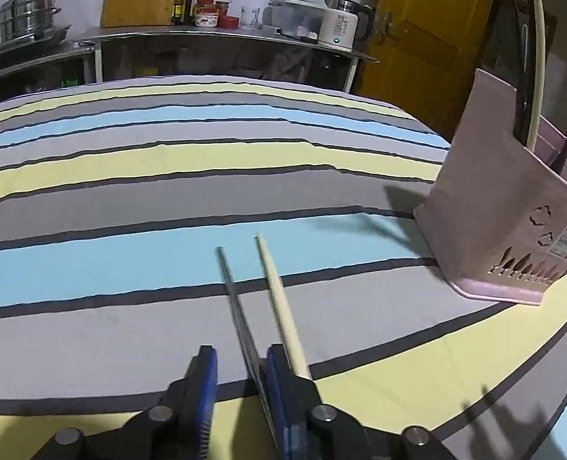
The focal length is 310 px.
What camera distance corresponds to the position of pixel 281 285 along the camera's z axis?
0.509ft

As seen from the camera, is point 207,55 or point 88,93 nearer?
point 88,93

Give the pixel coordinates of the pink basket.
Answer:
[512,226]

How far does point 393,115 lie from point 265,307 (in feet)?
1.539

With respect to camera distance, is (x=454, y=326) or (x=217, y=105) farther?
(x=217, y=105)

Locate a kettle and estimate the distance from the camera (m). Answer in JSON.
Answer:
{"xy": [342, 26], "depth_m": 1.020}

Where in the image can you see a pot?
(30,21)

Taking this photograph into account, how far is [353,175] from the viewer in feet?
0.869

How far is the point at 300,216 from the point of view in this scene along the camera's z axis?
202 mm

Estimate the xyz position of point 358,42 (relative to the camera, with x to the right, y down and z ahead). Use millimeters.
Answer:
(346, -819, 1124)

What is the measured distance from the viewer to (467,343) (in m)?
0.155

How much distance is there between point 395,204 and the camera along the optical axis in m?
0.248

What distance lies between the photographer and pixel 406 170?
1.023ft

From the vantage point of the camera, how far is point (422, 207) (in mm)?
246

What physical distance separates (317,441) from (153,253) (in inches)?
4.95

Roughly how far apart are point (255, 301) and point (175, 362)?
0.160 ft

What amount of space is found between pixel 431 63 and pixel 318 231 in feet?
5.596

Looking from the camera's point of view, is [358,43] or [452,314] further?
[358,43]

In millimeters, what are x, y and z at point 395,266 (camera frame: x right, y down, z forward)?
(73, 21, 188)

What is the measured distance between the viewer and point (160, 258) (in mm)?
152
